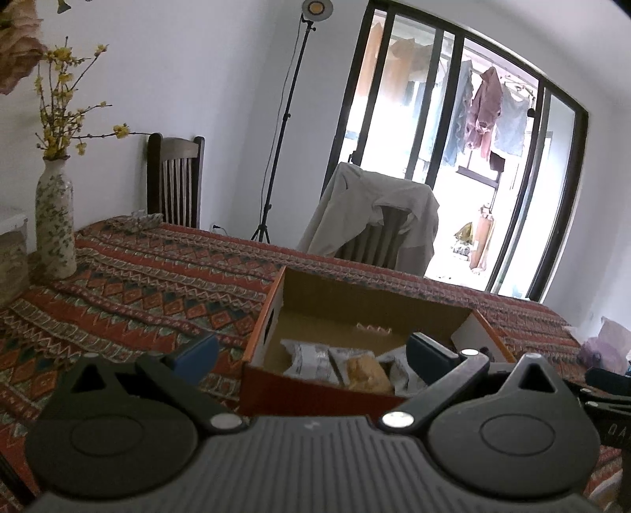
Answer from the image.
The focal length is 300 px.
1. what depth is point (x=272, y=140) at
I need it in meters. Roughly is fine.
1.78 meters
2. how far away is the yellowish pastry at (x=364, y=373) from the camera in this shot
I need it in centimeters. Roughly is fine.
33 centimeters
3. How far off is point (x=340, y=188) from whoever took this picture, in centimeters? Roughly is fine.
123 centimeters
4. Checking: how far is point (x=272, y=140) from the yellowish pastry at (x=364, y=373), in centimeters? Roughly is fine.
175 centimeters
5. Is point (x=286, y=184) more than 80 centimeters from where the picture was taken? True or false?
True
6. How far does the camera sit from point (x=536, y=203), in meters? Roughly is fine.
2.13 meters
